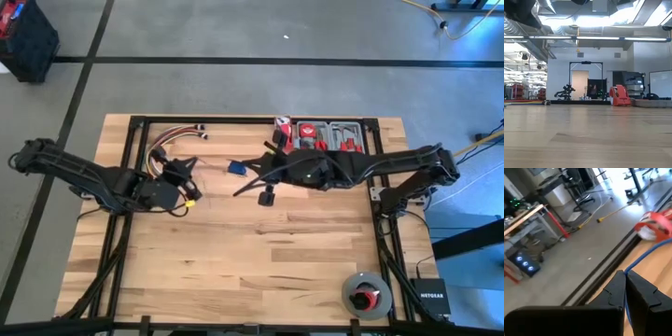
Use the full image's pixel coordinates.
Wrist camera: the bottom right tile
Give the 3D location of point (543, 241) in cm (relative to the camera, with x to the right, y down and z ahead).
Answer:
(-96.2, -24.3, 352.0)

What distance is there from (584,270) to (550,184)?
2253mm

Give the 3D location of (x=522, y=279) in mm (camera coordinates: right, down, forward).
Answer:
(-1123, 476, 2785)

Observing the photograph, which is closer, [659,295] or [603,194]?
[659,295]

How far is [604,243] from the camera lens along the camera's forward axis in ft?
7.585

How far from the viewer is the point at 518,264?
8.340ft

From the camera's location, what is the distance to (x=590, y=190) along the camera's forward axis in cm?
482.8

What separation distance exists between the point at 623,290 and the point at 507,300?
2815mm

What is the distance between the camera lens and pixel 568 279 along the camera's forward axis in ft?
6.855

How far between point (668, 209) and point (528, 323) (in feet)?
2.009

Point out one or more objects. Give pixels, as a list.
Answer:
- single strand (645,254)

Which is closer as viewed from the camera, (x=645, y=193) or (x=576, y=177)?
(x=645, y=193)

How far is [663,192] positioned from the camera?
8.344 feet

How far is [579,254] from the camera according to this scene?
244.8 centimetres

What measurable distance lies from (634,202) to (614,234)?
3.205ft

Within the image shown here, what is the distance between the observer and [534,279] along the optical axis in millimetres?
2576

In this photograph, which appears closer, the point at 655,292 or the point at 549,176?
the point at 655,292

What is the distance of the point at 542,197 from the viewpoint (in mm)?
3473
